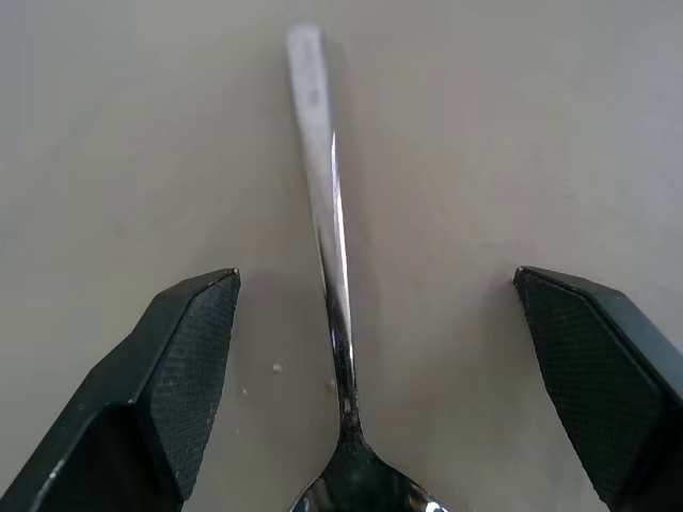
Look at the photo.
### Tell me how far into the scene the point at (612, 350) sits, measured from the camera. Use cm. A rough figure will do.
7 centimeters

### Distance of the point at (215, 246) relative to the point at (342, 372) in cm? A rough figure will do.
4 centimeters

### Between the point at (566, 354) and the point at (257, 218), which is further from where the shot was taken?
the point at (257, 218)

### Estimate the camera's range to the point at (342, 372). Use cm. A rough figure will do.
10 centimeters

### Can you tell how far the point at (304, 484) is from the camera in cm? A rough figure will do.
9 centimeters

